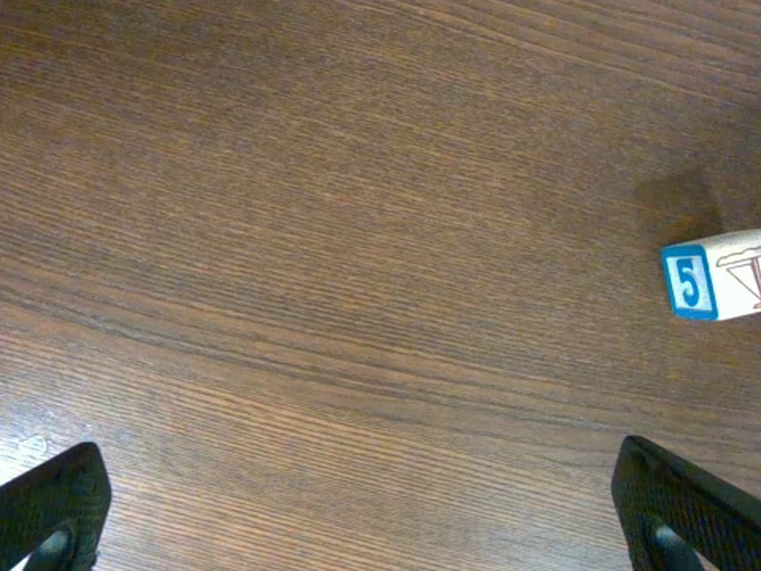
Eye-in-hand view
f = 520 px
How far are the pincers' tips from the pale wooden block at pixel (730, 275)?
a: 0.17 metres
b: 0.09 metres
=> a
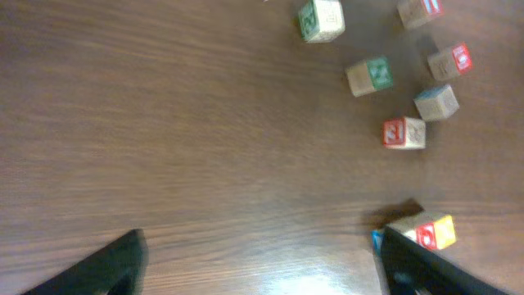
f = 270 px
How far are the pincers' tips from the pale wooden block at pixel (450, 61)?
a: 0.36 metres
b: 0.67 metres
=> a
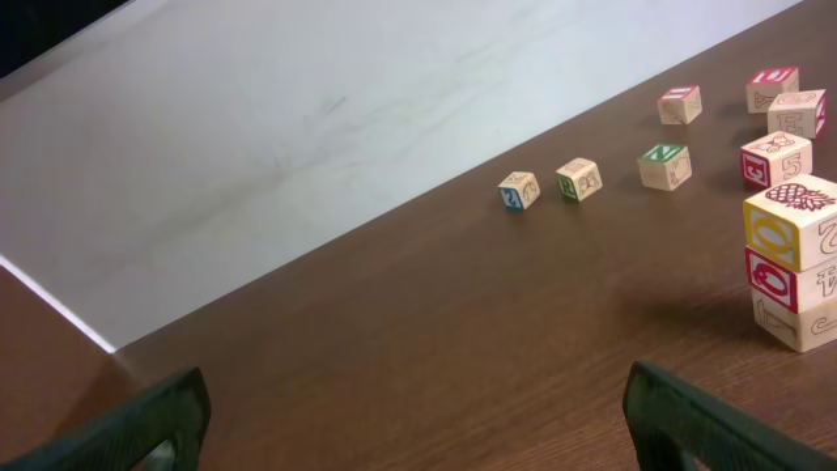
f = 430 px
How far are the pincers' tips from the pale wooden block at pixel (777, 157)?
a: 0.36 metres
b: 0.71 metres
c: 1.41 metres
d: 0.18 metres
=> a
